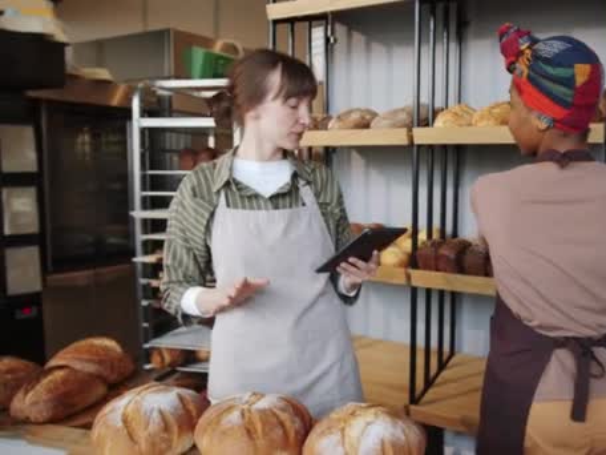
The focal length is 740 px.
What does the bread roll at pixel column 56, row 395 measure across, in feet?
0.4
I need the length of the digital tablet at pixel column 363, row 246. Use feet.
0.7
